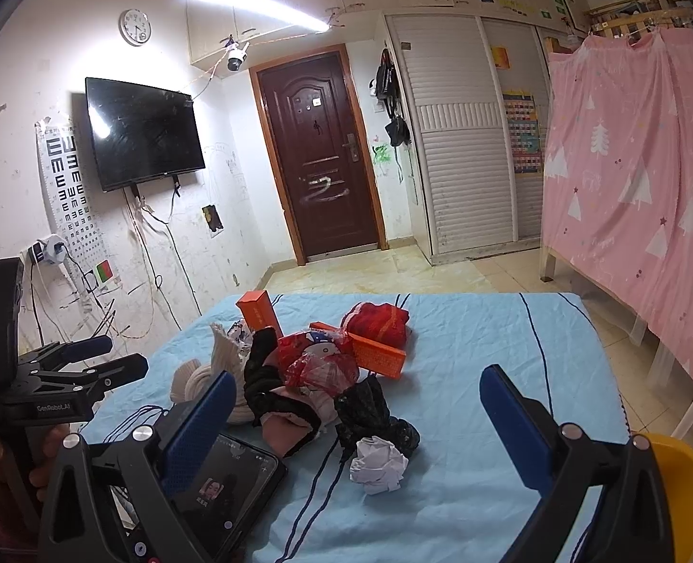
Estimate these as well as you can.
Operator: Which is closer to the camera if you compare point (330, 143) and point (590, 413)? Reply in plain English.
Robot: Closer: point (590, 413)
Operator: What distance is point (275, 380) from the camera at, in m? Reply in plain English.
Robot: Its depth is about 0.22 m.
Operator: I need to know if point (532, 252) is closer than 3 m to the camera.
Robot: yes
